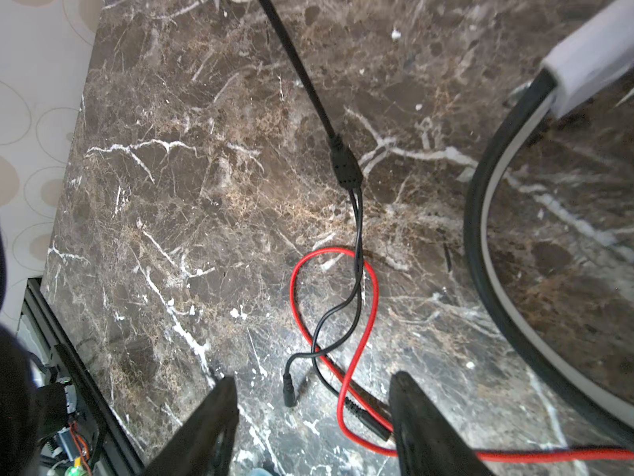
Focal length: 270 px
Can you tell how far pixel (70, 50) is from the camera?
[1] 32.6 cm
[2] 49.3 cm
=> 2
Tell me the distance from the viewpoint to pixel (463, 333).
[1] 8.5 cm
[2] 15.9 cm
=> 2
How far is pixel (463, 333) from pixel (70, 50)?
[1] 35.8 cm
[2] 74.9 cm
[3] 17.2 cm
=> 2
Which of the two, pixel (390, 461) or pixel (217, 444), is further from the camera?
[1] pixel (390, 461)
[2] pixel (217, 444)
=> 1
Distance of pixel (398, 206) from the lens?
[1] 10.7 cm
[2] 18.2 cm
=> 2
I want to know how far pixel (76, 452) is from the camera.
[1] 9.0 cm
[2] 37.5 cm
[3] 4.4 cm
[4] 18.4 cm
=> 2
Could you tell me how far apart pixel (581, 177) and pixel (398, 206) really are?
[1] 33.6 cm
[2] 21.9 cm
[3] 9.2 cm
[4] 14.2 cm
=> 3
What's the depth to pixel (581, 177)?
[1] 19.5 cm
[2] 13.7 cm
[3] 9.6 cm
=> 2
